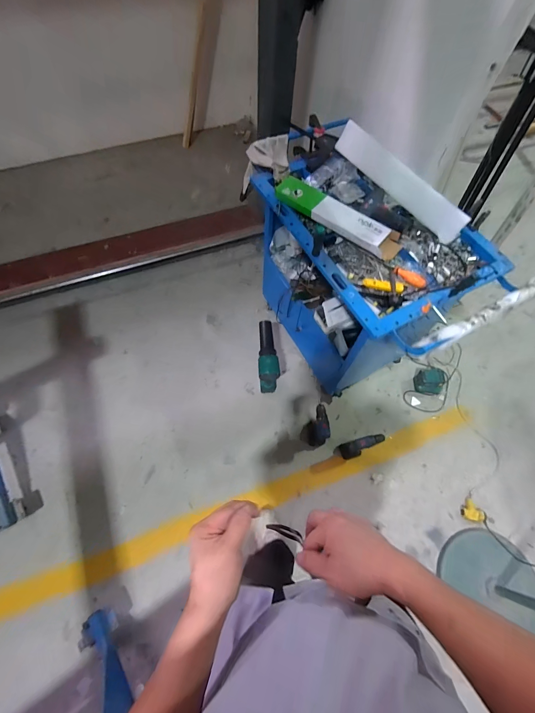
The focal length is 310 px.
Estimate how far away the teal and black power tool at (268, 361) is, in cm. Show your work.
Opposite edges: (264, 320), (270, 393)
Real size parallel to the image plane ≈ 36.2 cm
Apparent size = √((270 - 264)² + (393 - 320)²) = 73 px
Distance = focal length · real size / apparent size = 310 · 36.2 / 73 = 153.7 cm
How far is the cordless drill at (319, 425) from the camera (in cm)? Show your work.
Opposite edges: (319, 403), (319, 446)
Real size parallel to the image plane ≈ 20.0 cm
Apparent size = 446 - 403 = 43 px
Distance = focal length · real size / apparent size = 310 · 20.0 / 43 = 144.2 cm
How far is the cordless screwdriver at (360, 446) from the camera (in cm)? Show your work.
Opposite edges: (338, 453), (385, 438)
Real size parallel to the image plane ≈ 22.7 cm
Apparent size = √((385 - 338)² + (453 - 438)²) = 49 px
Distance = focal length · real size / apparent size = 310 · 22.7 / 49 = 143.6 cm
